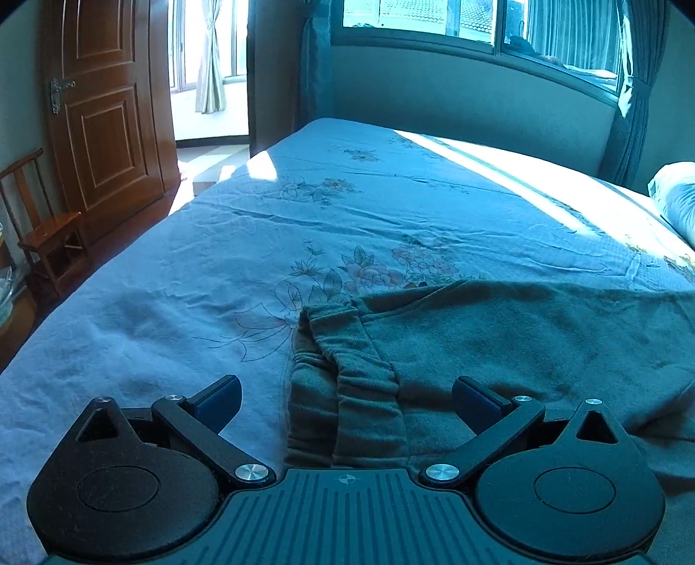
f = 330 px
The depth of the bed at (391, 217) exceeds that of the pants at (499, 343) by 19.4 cm.
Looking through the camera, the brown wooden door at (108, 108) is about 118.0 cm away.
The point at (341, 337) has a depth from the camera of 25.8 cm.
